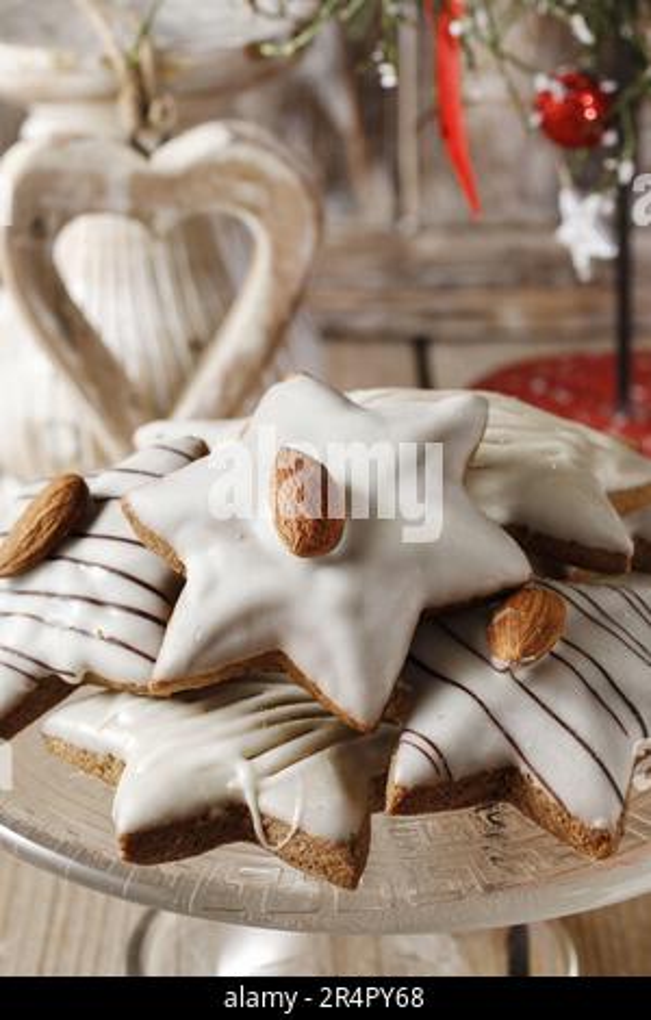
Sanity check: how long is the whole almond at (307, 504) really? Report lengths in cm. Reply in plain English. Maybe 2.3cm.
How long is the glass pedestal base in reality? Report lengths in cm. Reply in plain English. around 12.0cm
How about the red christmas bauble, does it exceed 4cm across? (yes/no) no
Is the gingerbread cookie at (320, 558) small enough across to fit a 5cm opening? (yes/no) no
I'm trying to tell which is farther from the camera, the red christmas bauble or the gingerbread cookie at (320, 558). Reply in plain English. It would be the red christmas bauble.
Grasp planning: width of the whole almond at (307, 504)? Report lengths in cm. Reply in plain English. Maybe 1.4cm.
